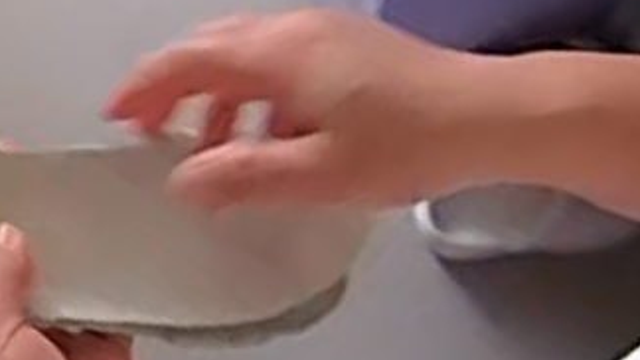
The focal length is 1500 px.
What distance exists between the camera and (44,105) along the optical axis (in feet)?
5.830

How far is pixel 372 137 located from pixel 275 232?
99mm

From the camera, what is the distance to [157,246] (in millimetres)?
542

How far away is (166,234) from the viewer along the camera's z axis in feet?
1.788

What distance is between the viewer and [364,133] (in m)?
0.483

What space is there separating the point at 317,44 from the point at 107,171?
97 mm

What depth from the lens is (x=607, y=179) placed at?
0.491 m

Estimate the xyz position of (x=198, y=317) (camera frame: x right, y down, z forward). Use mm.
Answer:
(-44, 49, 537)

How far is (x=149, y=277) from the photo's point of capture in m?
0.537

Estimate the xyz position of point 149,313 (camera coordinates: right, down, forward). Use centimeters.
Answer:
(-6.0, 4.7, 52.5)

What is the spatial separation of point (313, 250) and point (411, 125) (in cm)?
10.8

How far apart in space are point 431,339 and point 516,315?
0.287 feet

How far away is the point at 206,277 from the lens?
0.548m

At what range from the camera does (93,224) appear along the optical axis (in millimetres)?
530

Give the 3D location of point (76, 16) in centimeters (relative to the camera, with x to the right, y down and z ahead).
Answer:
(-28.8, -19.2, 175.9)

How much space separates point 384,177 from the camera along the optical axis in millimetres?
489
